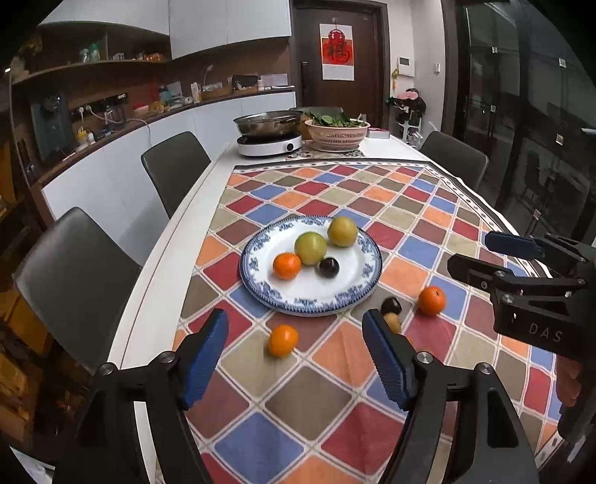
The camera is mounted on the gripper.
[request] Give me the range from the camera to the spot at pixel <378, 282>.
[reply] Around 12.5 in
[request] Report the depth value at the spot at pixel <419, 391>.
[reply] Around 2.4 in
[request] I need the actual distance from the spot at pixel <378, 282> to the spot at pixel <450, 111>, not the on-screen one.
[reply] Around 76.5 in
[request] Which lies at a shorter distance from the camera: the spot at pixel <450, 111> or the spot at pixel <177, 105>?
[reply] The spot at pixel <450, 111>
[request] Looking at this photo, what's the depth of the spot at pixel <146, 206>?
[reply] Around 40.2 in
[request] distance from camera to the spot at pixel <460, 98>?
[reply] Around 46.3 in
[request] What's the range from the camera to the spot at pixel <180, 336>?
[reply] Around 10.4 in
